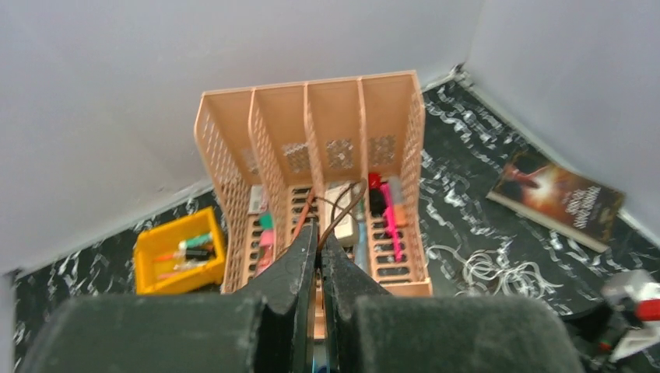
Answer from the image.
Which is nearer to us in this shot, the surface at <435, 57> or the surface at <589, 298>? Answer in a sentence.
The surface at <589, 298> is nearer.
Let me know whether the surface at <551, 274> is farther from the camera than 80 centimeters. Reply YES or NO.
NO
Tell me the distance from the camera to the surface at <58, 87>. [cm] No need to be exact. Answer in a sentence.
It's roughly 50 centimeters from the lens.
Need the closer of the surface at <573, 328> and the surface at <430, 273> to the camera. Answer in a sentence.
The surface at <573, 328> is the nearer one.
Measure the surface at <435, 57> to the surface at <573, 328>, straight line. [cm] No need to be exact. Answer in a sentence.
The distance is about 65 centimeters.
What's the distance from my viewpoint to the surface at <40, 196>? [cm] No need to be exact. Answer in a sentence.
I'd estimate 61 centimeters.
